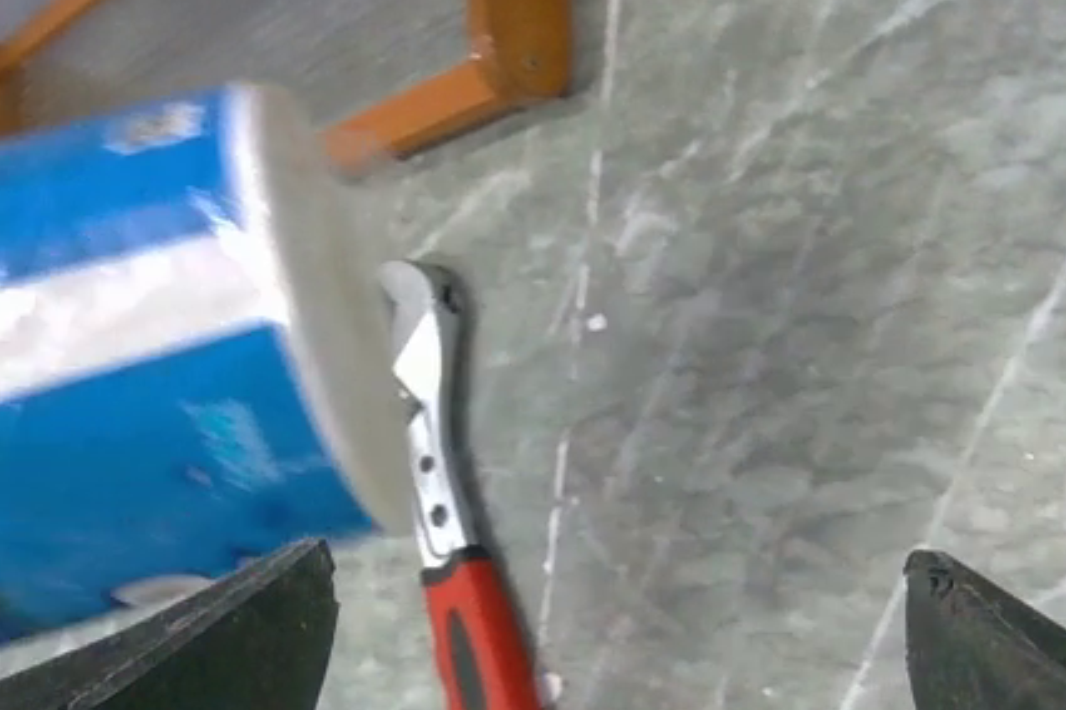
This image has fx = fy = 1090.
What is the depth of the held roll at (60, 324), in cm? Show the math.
Physical size ≈ 9.1 cm
Edge pixels: (11, 140), (131, 584)
Size in the image = √((131 - 11)² + (584 - 140)²) = 460 px
Depth = focal length × physical size / size in the image = 1090 × 9.1 / 460 = 21.6 cm
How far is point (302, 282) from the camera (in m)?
0.21
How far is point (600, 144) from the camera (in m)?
0.38
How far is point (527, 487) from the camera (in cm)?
38.8
